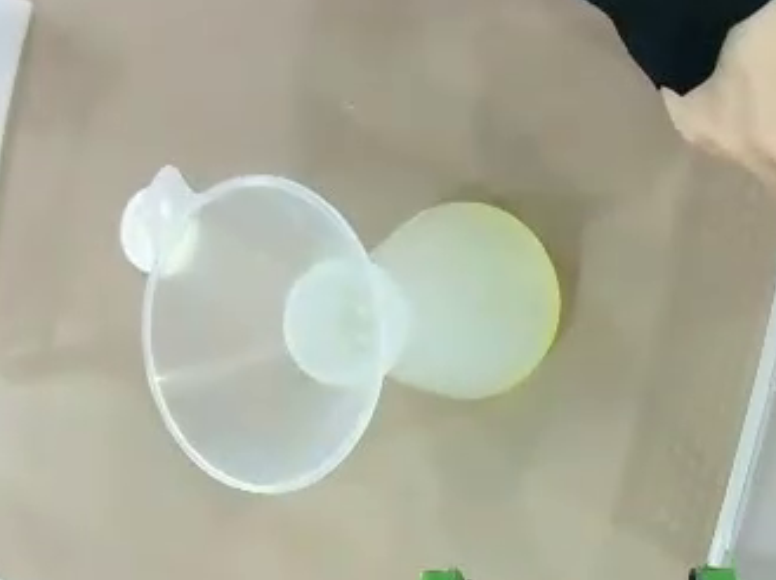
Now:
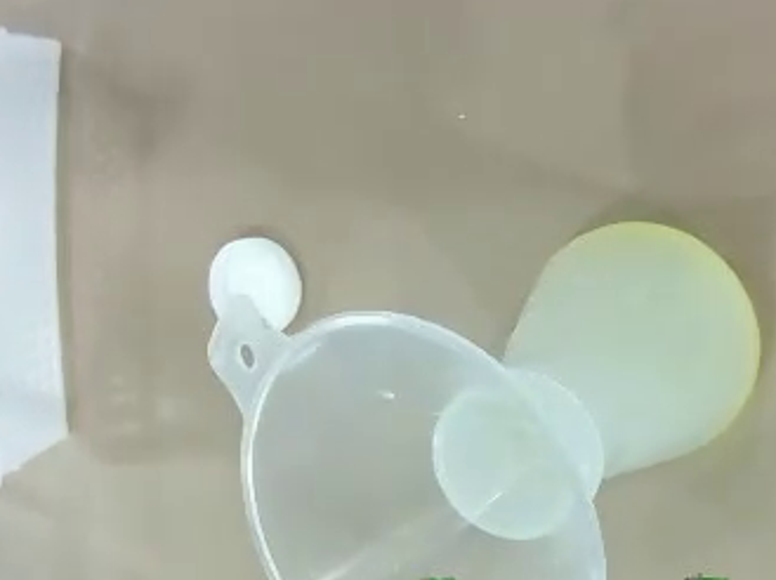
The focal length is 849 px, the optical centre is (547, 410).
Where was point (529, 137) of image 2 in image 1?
[399, 131]
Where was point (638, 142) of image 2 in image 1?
[483, 143]
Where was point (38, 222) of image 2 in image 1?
out of view
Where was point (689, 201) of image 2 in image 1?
[517, 193]
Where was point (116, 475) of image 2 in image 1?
[10, 389]
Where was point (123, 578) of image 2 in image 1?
[0, 489]
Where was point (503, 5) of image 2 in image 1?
[396, 24]
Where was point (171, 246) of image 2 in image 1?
[94, 189]
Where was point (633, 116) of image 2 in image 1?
[482, 122]
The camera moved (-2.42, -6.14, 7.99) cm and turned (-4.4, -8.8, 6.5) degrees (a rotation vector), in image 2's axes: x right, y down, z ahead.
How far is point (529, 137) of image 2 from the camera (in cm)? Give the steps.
Same point in image 1: (399, 131)
Lens distortion: too large to triangulate
Depth ≈ 36.6 cm
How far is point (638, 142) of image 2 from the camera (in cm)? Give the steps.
Same point in image 1: (483, 143)
Lens distortion: too large to triangulate
Depth ≈ 35.2 cm
